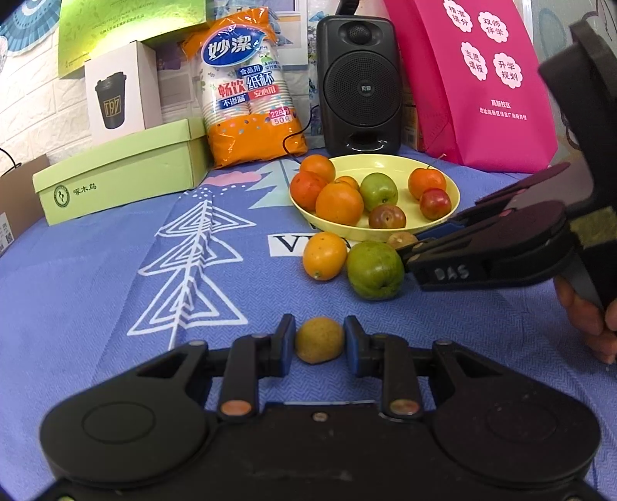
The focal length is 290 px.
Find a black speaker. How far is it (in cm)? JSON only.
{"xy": [359, 85], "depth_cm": 37.4}
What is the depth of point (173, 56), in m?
0.39
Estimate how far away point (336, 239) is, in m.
0.21
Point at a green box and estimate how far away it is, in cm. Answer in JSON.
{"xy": [123, 170], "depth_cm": 32.5}
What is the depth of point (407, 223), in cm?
27.1
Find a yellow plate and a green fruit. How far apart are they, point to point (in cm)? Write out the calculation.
Yellow plate: at (453, 185), depth ≈ 29.9 cm
Green fruit: at (375, 270), depth ≈ 17.8 cm
Gap in the image plane ≈ 15.0 cm
Depth gap = 29.9 − 17.8 = 12.1 cm
Distance = √(gap in the image plane² + depth gap²) = √(15.0² + 12.1²) = 19.3 cm
